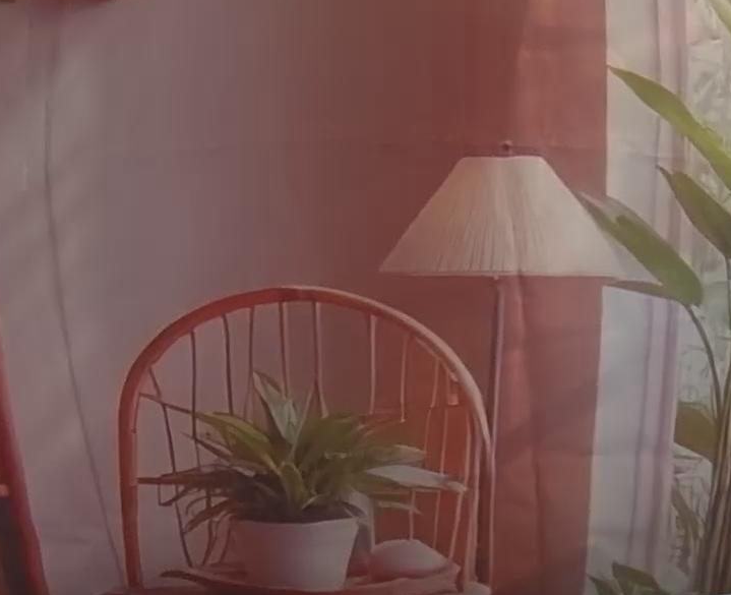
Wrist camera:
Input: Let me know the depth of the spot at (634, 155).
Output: roughly 75.6 cm
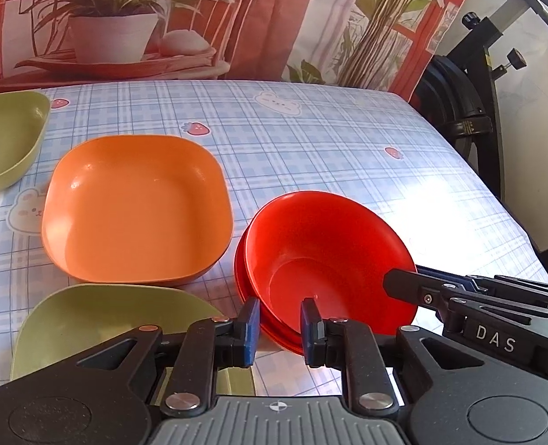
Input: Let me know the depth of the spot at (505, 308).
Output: roughly 12.7 cm
